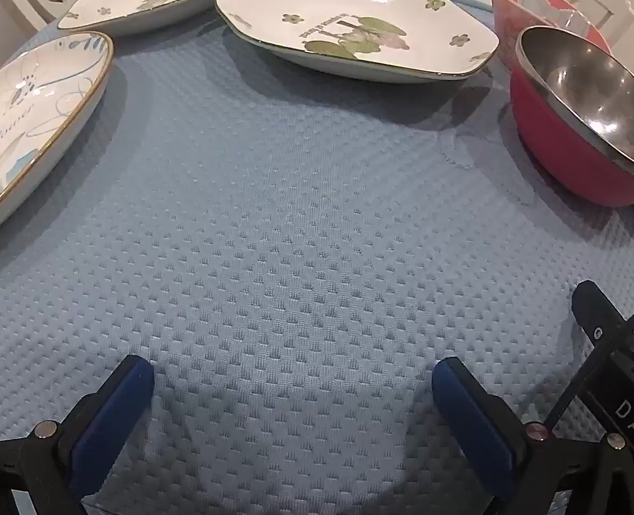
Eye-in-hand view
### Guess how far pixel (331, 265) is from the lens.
Roughly 13.2 cm

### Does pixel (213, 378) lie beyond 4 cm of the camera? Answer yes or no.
Yes

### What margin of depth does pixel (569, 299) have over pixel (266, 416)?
Roughly 3.1 cm

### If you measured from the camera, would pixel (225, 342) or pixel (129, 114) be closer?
Pixel (225, 342)

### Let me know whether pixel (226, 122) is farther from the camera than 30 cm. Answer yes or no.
No

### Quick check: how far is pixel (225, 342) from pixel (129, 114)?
Roughly 14.7 cm

